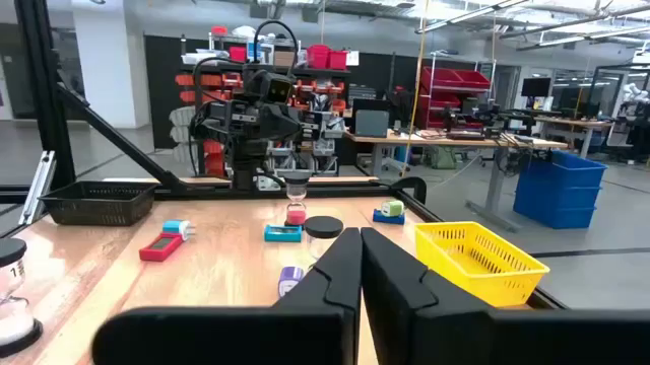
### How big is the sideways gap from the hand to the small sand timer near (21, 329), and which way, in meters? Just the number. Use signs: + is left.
0.306

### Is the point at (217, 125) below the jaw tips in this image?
no

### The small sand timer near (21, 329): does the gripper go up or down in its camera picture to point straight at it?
down

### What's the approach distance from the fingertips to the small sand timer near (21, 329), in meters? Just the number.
0.150

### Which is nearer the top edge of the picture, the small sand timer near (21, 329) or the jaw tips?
the jaw tips

